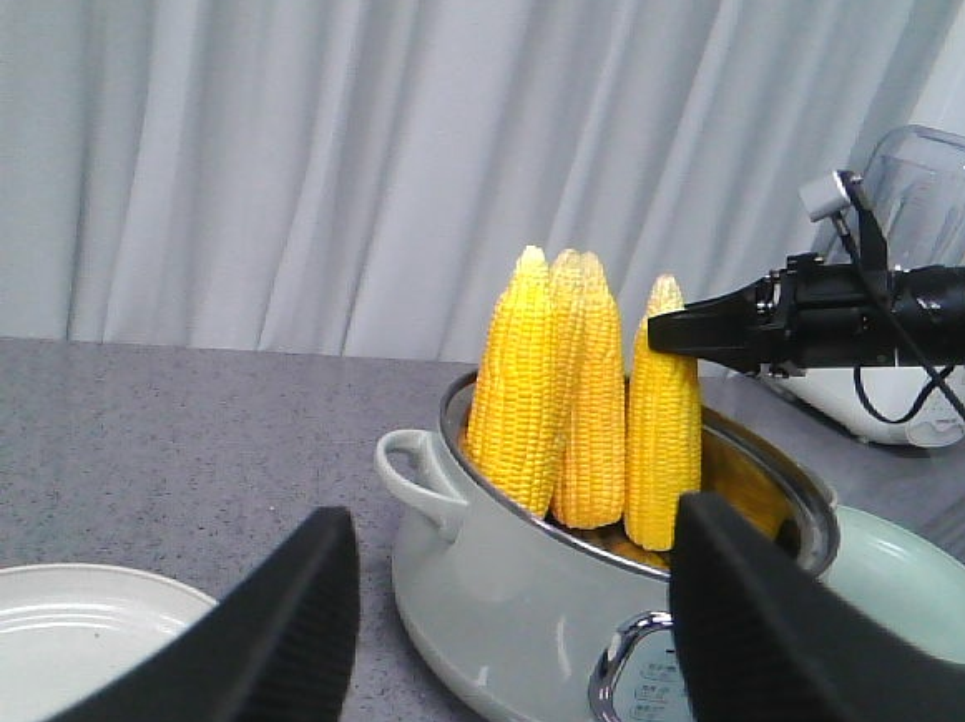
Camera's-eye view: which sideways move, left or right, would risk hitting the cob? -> right
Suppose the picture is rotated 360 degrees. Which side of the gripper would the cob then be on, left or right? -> right
